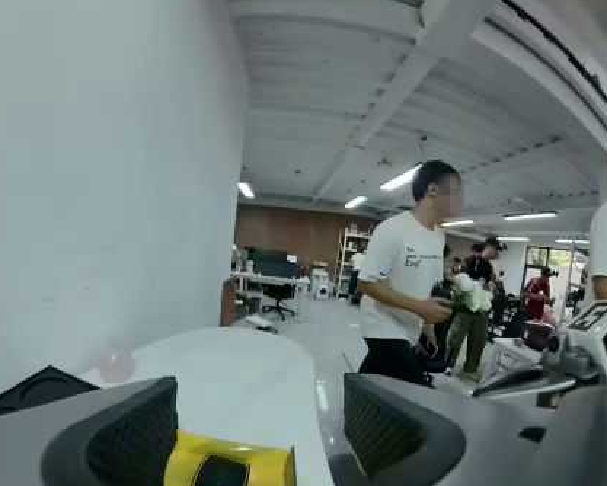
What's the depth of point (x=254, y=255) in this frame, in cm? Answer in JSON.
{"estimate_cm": 394.1}
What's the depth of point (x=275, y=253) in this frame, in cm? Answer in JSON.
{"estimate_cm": 402.5}
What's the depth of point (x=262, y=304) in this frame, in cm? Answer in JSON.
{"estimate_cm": 408.0}
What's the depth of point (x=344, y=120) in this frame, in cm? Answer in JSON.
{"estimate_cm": 254.3}
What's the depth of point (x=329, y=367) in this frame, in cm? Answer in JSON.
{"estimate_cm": 233.0}
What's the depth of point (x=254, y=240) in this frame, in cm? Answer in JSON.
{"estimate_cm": 485.5}
